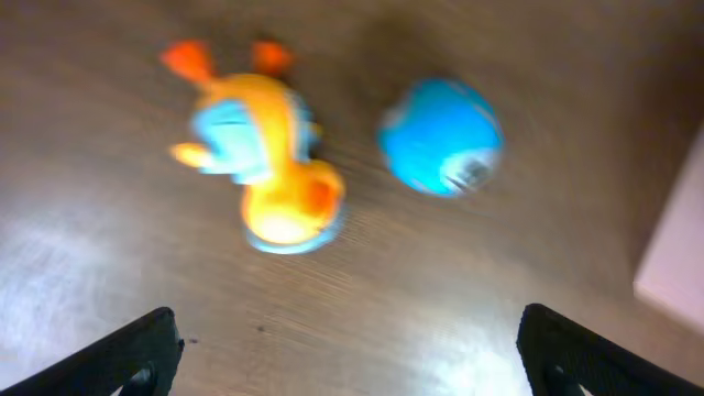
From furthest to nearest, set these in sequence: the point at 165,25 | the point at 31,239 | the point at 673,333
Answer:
the point at 673,333 → the point at 31,239 → the point at 165,25

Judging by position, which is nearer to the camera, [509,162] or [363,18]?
[363,18]

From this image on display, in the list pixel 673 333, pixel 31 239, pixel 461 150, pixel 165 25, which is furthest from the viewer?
pixel 673 333

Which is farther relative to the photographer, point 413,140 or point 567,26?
point 567,26

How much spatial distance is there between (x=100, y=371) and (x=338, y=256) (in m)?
0.173

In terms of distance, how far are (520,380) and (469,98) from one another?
212mm

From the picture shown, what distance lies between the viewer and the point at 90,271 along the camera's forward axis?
0.230 m

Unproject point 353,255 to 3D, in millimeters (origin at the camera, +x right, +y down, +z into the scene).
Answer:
(0, 37, 235)

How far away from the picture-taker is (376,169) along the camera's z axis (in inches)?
8.86

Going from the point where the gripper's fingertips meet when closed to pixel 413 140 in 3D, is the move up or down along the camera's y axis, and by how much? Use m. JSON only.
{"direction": "up", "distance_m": 0.061}

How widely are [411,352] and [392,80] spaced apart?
18.4 cm

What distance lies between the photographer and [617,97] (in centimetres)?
22.2

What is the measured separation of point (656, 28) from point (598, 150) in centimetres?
7.8

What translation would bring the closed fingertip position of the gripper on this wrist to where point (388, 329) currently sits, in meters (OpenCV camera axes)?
(0.026, 0.057, 0.151)

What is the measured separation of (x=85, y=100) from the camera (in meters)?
0.210

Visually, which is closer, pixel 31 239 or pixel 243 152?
pixel 243 152

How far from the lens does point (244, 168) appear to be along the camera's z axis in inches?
6.82

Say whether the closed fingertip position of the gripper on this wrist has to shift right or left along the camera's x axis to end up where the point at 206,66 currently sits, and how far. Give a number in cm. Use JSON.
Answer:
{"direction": "left", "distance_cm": 7.4}

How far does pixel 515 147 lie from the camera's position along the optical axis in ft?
0.741

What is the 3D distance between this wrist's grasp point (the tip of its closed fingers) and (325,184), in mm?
100

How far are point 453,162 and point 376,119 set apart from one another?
0.068m

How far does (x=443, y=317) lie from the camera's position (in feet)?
0.809

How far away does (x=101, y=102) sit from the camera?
210 mm

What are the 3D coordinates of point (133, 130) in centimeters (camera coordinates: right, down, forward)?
(-13.2, -4.1, 21.4)

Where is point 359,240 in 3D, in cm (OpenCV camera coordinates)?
(0.4, 2.7, 23.3)

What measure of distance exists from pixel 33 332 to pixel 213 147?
197mm

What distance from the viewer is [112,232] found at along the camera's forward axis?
225 mm
